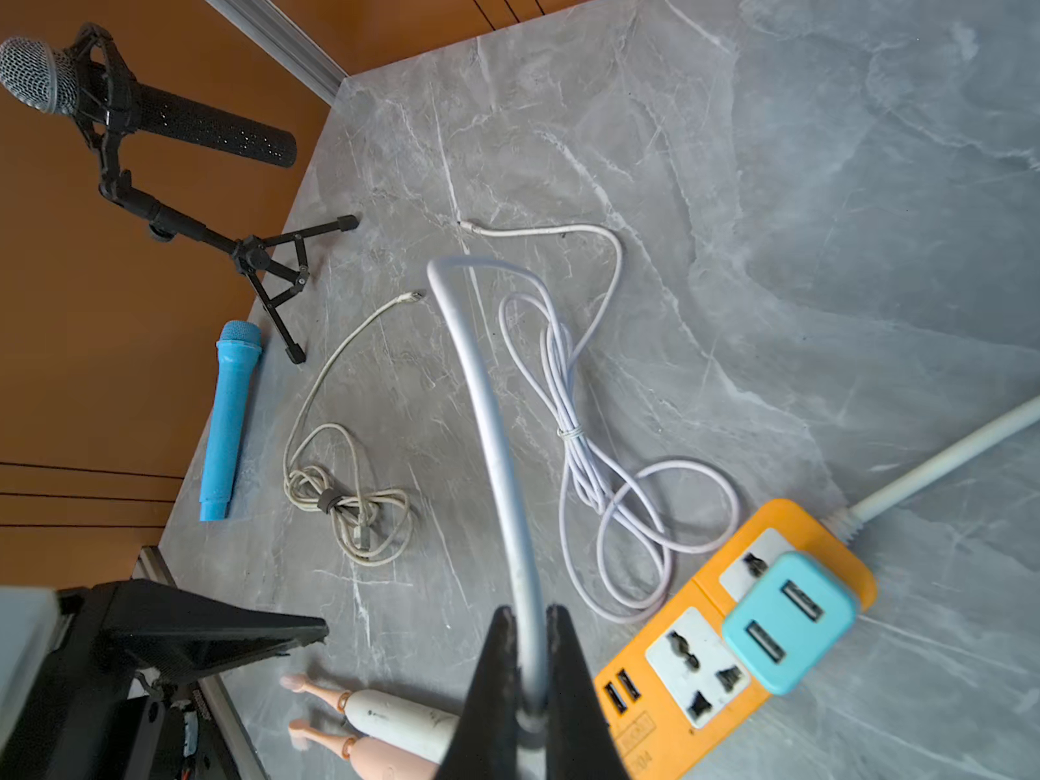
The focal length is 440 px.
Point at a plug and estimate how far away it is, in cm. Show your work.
Location: (794, 613)
Edge pixels: (744, 665), (831, 573)
Apparent size = sqrt((831 - 744)^2 + (665 - 573)^2) = 127 px
True size: about 4.2 cm
Distance from the camera = focal length * true size / apparent size = 440 * 4.2 / 127 = 14.6 cm
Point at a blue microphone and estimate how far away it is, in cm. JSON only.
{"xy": [239, 348], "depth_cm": 55.6}
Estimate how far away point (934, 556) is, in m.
0.186
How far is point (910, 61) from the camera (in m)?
0.239
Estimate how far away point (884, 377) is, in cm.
21.0
